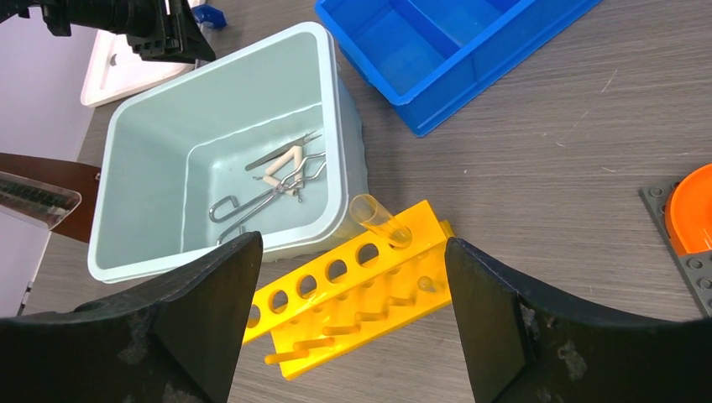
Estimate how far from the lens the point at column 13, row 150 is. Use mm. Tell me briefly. That's 670 mm.
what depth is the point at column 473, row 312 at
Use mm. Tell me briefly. Somewhere near 114 mm.
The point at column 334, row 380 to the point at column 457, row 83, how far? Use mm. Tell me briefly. Estimated: 339 mm.
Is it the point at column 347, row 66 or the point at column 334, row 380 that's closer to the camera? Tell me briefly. Should be the point at column 334, row 380.
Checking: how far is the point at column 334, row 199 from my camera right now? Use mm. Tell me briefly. The camera is 276 mm from the point at column 334, row 199.
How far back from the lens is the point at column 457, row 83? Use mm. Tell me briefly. Around 377 mm.
